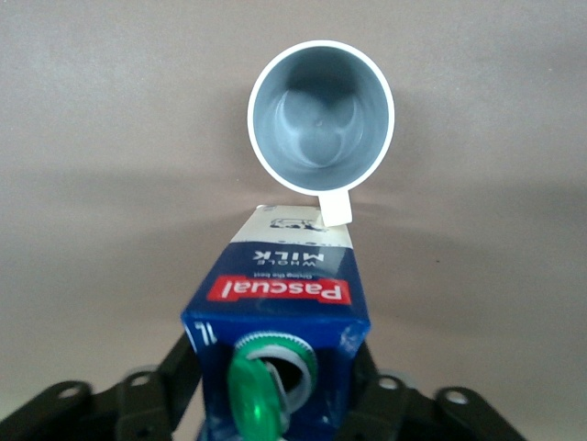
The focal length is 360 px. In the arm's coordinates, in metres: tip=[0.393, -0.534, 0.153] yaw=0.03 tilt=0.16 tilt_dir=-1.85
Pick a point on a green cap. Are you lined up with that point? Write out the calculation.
Green cap: pixel (261, 406)
Where the gripper would land: (274, 359)
Offset right in the image: about 0.001 m
Offset up in the image: about 0.014 m, ignoring height (the point only appears below the landing spot because of the viewpoint)
Image right, in the arm's axes = (cos(yaw), sin(yaw)) = (cos(0.03), sin(0.03)) = (1.000, 0.030)
Image up, in the arm's axes = (-sin(yaw), cos(yaw)) = (-0.030, 1.000)
Move = offset right * image right + offset up * image up = 0.001 * (1.000, 0.030) + 0.014 * (-0.030, 1.000) = (0.001, 0.014) m
Target = tip + move = (0.393, -0.534) + (0.001, 0.014) = (0.394, -0.520) m
Distance to move = sqrt(0.001^2 + 0.014^2) = 0.014 m
Lined up (within 0.02 m)? 0.014 < 0.02, so yes
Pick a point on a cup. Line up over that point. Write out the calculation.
Cup: pixel (321, 118)
Where the gripper would land: (274, 359)
Offset right in the image: about 0.026 m
Offset up in the image: about 0.113 m
Image right, in the arm's axes = (cos(yaw), sin(yaw)) = (cos(0.03), sin(0.03)) = (1.000, 0.030)
Image up, in the arm's axes = (-sin(yaw), cos(yaw)) = (-0.030, 1.000)
Move = offset right * image right + offset up * image up = 0.026 * (1.000, 0.030) + 0.113 * (-0.030, 1.000) = (0.023, 0.114) m
Target = tip + move = (0.393, -0.534) + (0.023, 0.114) = (0.416, -0.420) m
Distance to move = sqrt(0.023^2 + 0.114^2) = 0.116 m
Lined up before the move (within 0.02 m)? 0.116 >= 0.02, so no
